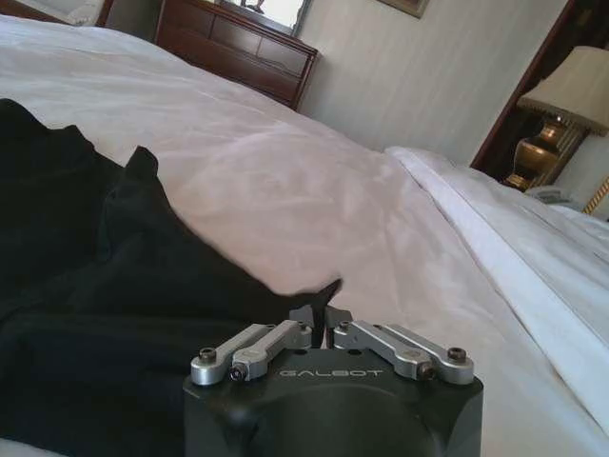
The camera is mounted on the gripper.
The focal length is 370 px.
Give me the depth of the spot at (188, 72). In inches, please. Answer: 40
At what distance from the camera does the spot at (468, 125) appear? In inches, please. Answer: 121
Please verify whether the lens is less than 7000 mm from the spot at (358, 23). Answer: yes
